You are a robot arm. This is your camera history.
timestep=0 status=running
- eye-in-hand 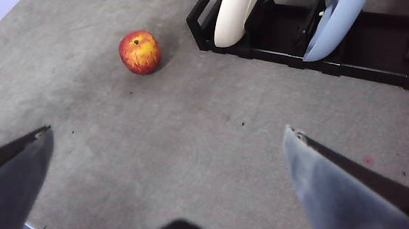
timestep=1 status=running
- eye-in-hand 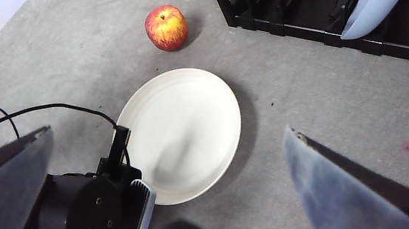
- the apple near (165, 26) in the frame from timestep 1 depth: 55.3 cm
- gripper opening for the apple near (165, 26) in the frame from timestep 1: 6.9 cm
